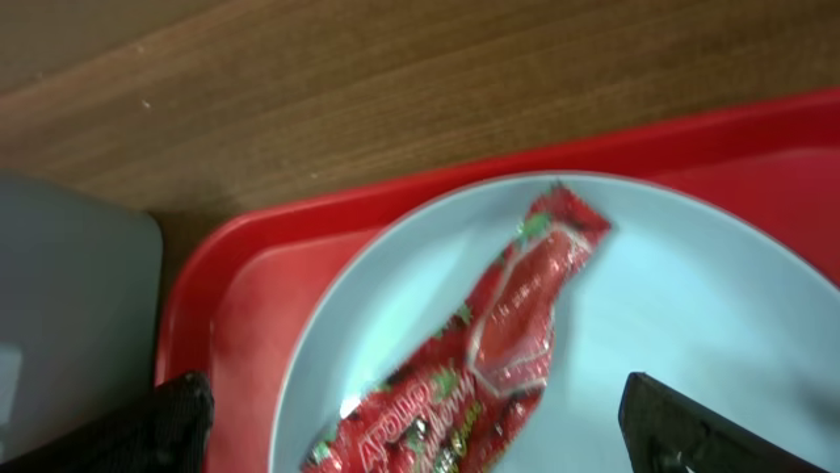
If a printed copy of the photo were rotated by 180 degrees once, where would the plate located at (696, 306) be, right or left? left
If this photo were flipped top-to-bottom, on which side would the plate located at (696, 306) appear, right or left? right
